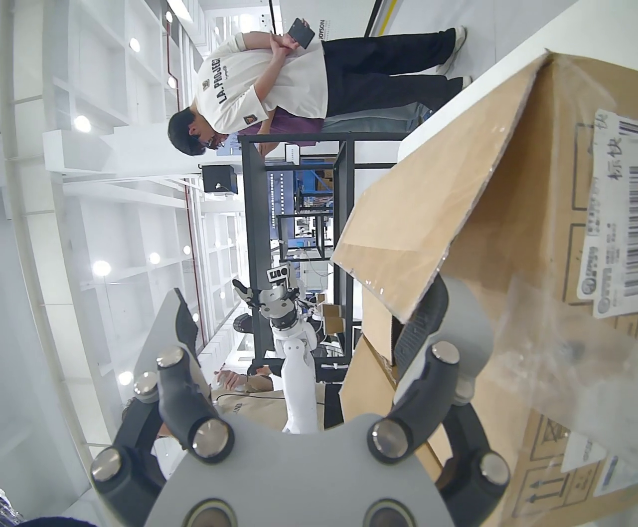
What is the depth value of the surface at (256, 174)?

82.1 cm

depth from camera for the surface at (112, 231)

385.1 cm

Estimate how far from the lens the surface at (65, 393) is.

301.0 cm

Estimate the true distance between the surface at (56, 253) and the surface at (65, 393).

187.2 cm

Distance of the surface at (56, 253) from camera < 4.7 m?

yep

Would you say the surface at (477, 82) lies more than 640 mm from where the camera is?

nope

